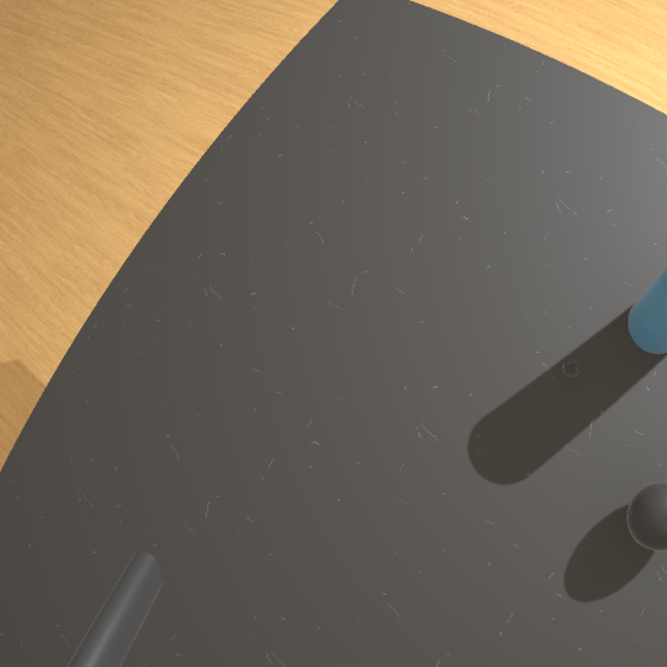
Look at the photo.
Advance the TCP 23 cm along its approach direction: would it remain short of the ball?
A) Yes
B) No
Answer: B
What is the current distance between the fingertips and point <634, 353>?
A) 18.9 cm
B) 12.9 cm
C) 27.7 cm
Answer: C
What's the along-axis gap between the gripper tips and point <352, 286>?
A) 19.9 cm
B) 27.8 cm
Answer: B
How far do the fingertips need to slide left or right to match up with the ball?
A) 12.8 cm to the right
B) 12.8 cm to the left
Answer: A
What's the sideways correction so the jaws line up with point <352, 286>?
A) 4.3 cm to the right
B) 4.3 cm to the left
Answer: B
